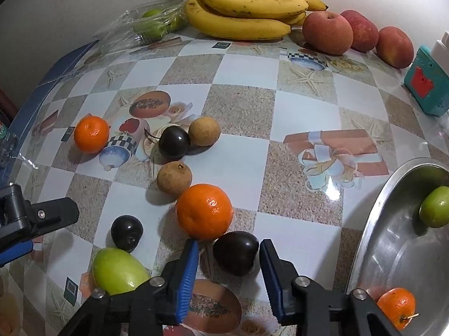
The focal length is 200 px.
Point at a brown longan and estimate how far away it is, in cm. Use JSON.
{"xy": [175, 177], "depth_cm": 13.3}
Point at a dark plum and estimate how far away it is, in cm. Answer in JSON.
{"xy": [236, 253], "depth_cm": 11.4}
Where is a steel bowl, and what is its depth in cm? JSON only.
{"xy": [389, 263], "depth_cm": 11.5}
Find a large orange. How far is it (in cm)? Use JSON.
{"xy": [204, 212], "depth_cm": 11.4}
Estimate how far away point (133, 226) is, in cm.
13.1
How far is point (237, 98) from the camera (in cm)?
17.7
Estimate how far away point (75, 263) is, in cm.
14.1
